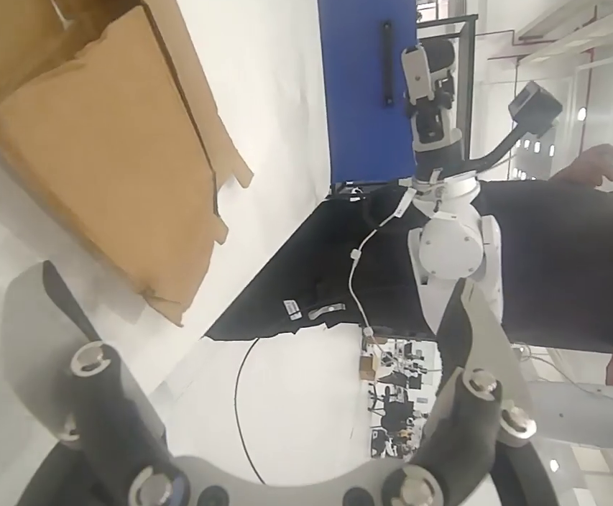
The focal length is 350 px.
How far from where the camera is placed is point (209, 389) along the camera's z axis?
156.6 centimetres

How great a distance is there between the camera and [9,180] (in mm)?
112

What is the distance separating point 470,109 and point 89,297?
1867 millimetres

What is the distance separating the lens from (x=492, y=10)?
595.8 cm

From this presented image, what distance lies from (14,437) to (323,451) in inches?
156.00

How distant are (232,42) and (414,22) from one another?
1.532ft

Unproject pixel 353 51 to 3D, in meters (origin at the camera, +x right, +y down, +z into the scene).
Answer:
(0.084, -0.357, 0.618)

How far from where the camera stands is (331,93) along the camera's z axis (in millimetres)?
642

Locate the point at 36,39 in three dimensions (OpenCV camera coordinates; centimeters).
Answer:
(-9.5, -7.5, 11.2)

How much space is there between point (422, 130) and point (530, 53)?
26.141 ft

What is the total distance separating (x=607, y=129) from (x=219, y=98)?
791.6cm

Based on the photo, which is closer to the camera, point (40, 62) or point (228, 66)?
point (40, 62)

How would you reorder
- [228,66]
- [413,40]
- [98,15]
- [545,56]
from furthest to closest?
[545,56], [413,40], [228,66], [98,15]

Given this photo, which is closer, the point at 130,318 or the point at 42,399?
the point at 42,399

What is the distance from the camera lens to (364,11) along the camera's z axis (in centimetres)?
60.0

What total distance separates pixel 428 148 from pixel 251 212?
22.2cm

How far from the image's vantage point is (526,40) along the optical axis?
6.317 meters

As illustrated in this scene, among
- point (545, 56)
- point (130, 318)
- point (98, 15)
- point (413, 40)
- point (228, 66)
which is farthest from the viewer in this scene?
point (545, 56)

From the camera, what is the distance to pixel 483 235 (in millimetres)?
441

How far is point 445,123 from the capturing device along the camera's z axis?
1.246 ft

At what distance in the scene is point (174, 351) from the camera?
0.647 ft

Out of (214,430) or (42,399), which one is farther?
(214,430)

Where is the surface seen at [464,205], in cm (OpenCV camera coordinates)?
(18.7, -5.6, 41.6)
